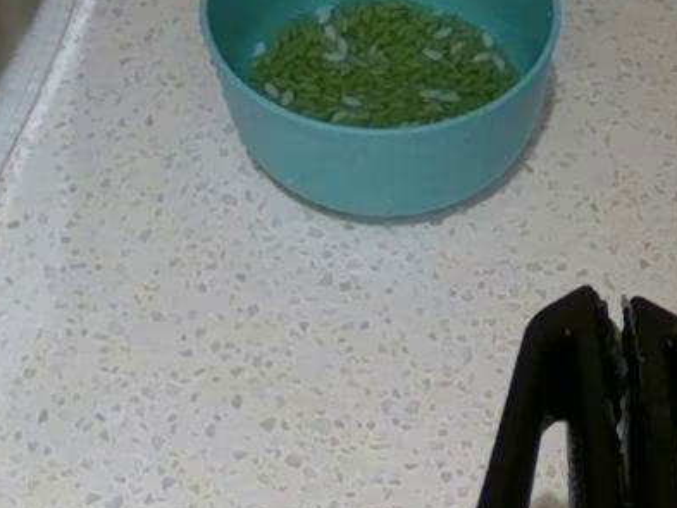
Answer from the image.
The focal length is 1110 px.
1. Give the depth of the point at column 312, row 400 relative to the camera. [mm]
318 mm
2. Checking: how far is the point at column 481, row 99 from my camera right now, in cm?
37.1 cm
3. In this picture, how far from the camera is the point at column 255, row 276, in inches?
13.6 in
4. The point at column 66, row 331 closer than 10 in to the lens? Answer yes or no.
no
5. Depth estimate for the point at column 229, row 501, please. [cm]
30.0 cm
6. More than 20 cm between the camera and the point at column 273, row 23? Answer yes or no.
yes
